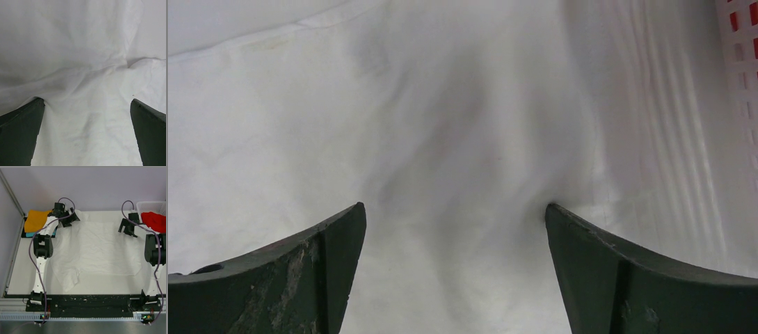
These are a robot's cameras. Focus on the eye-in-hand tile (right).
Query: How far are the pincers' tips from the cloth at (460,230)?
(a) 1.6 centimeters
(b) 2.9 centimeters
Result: (a)
